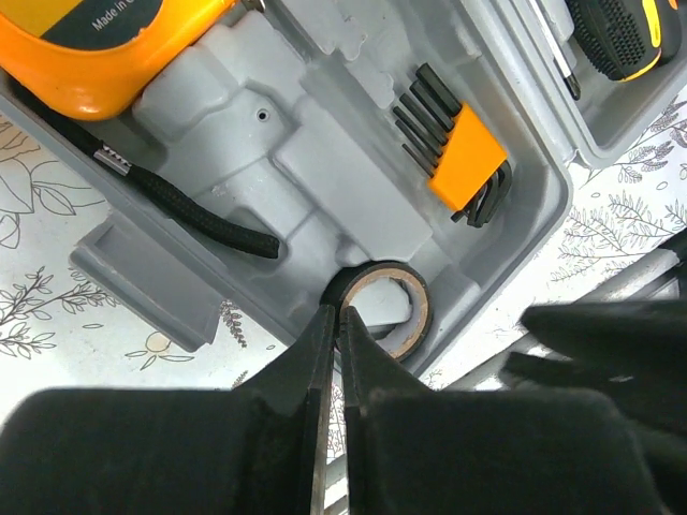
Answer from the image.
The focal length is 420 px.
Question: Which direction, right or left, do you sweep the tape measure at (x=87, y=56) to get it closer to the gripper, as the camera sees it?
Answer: right

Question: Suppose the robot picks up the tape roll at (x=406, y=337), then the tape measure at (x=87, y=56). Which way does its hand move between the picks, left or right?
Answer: left

